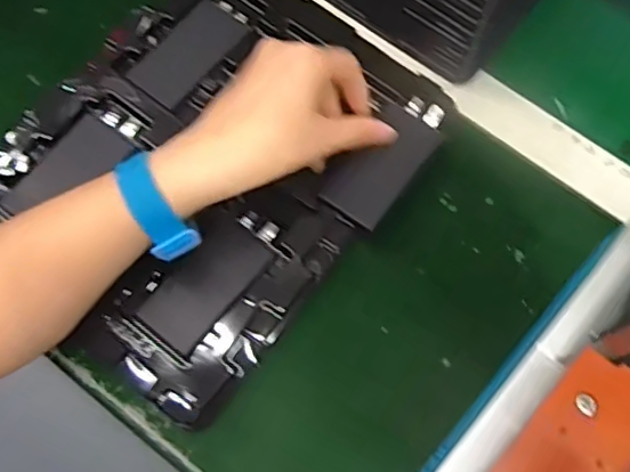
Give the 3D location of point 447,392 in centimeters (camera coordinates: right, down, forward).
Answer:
(8.3, 9.7, 40.7)

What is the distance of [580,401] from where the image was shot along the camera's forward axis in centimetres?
29.5

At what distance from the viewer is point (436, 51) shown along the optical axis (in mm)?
455

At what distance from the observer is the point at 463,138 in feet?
1.472

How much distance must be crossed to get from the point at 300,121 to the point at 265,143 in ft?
0.083

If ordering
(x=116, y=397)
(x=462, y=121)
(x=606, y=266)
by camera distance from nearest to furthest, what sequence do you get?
(x=606, y=266)
(x=116, y=397)
(x=462, y=121)

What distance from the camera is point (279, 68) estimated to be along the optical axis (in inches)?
14.67

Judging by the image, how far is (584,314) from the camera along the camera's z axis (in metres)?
0.355

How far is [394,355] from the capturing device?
0.419 meters

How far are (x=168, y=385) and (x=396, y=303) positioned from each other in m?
0.151

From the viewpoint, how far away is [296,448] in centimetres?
40.1

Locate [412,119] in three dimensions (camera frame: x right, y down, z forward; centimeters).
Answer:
(6.5, -7.8, 43.5)

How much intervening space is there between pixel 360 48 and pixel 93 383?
0.281 m

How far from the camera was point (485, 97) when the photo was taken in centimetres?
46.3

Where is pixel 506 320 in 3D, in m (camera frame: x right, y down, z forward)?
(0.123, 0.055, 0.420)

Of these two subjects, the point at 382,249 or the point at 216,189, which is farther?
the point at 382,249

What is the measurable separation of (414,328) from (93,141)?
0.805 feet

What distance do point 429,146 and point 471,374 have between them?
0.148 meters

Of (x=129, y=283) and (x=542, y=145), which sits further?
(x=542, y=145)

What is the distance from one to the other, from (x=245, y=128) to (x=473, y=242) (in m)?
0.174

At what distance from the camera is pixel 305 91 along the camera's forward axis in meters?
0.375

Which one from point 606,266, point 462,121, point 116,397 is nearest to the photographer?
point 606,266

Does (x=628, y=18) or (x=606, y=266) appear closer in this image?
(x=606, y=266)
